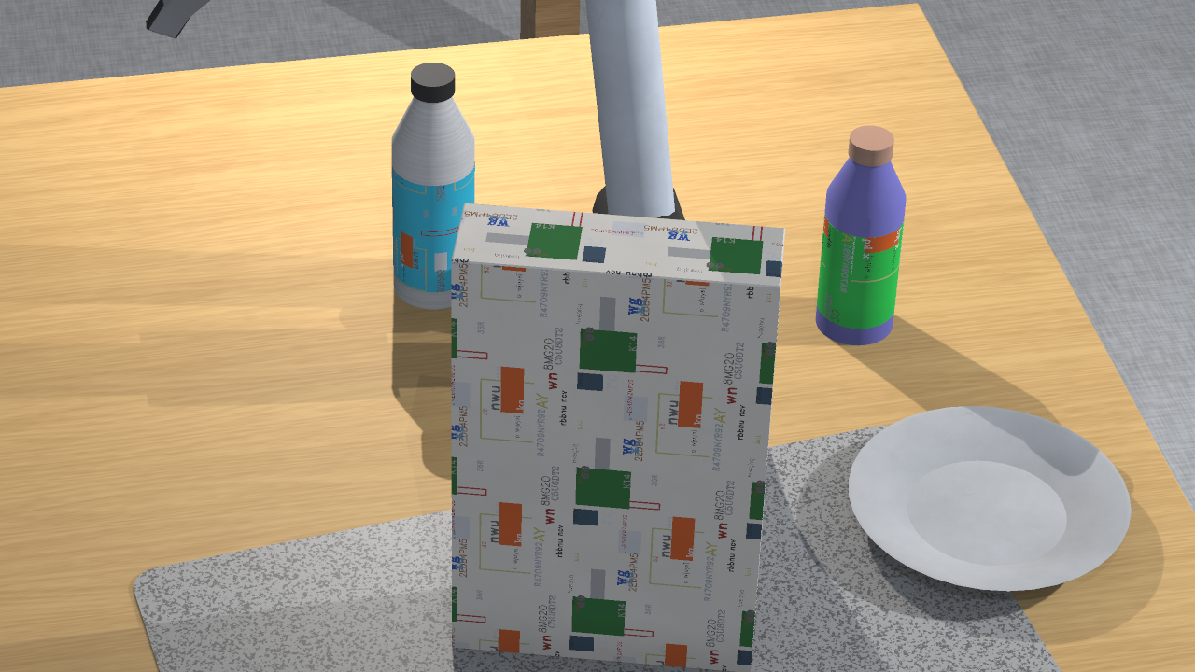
Which one is more in the foreground, the bottle at pixel [429, 187] or the box at pixel [611, 434]?

the box

Tell which is farther away: the point at [892, 220] or the point at [643, 442].

The point at [892, 220] is further.

Camera distance of the plate at pixel [990, 498] (feet)?

Its depth is about 6.8 feet.

What depth would a depth sensor at the camera report for the point at [905, 242] (feet)?

Around 7.6 feet.

Depth of the point at [875, 262] from the viewer (feet)?

7.1 feet from the camera.

From where this photo was taken, how far away is the point at [738, 246] (feet)?

Depth: 5.9 feet.

